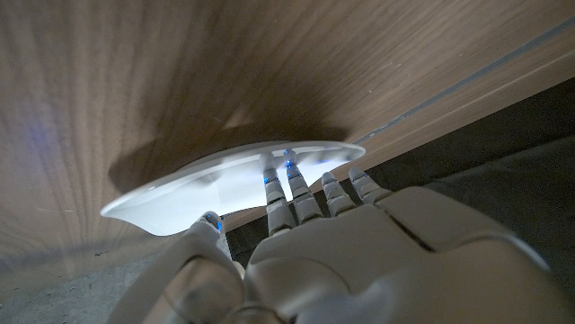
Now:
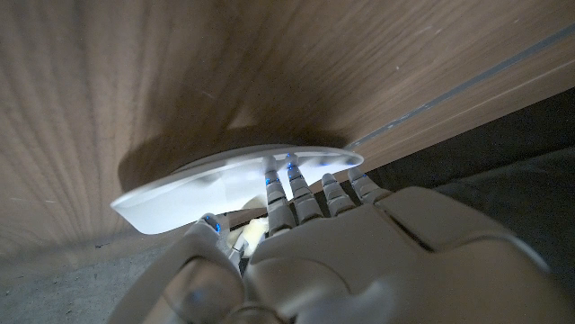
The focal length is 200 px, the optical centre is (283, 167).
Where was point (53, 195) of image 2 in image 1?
[71, 206]
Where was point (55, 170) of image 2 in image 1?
[79, 185]
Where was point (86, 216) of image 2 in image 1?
[95, 224]
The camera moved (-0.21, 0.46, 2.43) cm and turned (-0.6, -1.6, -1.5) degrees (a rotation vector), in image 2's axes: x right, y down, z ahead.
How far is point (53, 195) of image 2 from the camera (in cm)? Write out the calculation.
In image 1: (71, 206)
Lens distortion: small
Corrected for the turn = (71, 206) rotated by (0.6, 1.6, 1.5) degrees = (82, 197)
Shift in x = 82 - 53 = 29 px
Pixels from centre = 82 - 283 = -201 px
Depth = (focal length × move right - pixels from centre × move ahead) / shift = (200 × (-0.21) - (-201) × 2.43) / 29 = (-42 - (-488.43)) / 29 = 446.43 / 29 = 15.4 cm
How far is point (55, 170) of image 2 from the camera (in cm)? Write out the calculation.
In image 1: (79, 185)
Lens distortion: small
Corrected for the turn = (79, 185) rotated by (0.6, 1.6, 1.5) degrees = (90, 177)
Shift in x = 90 - 55 = 35 px
Pixels from centre = 90 - 283 = -193 px
Depth = (focal length × move right - pixels from centre × move ahead) / shift = (200 × (-0.21) - (-193) × 2.43) / 35 = (-42 - (-468.99)) / 35 = 426.99 / 35 = 12.2 cm
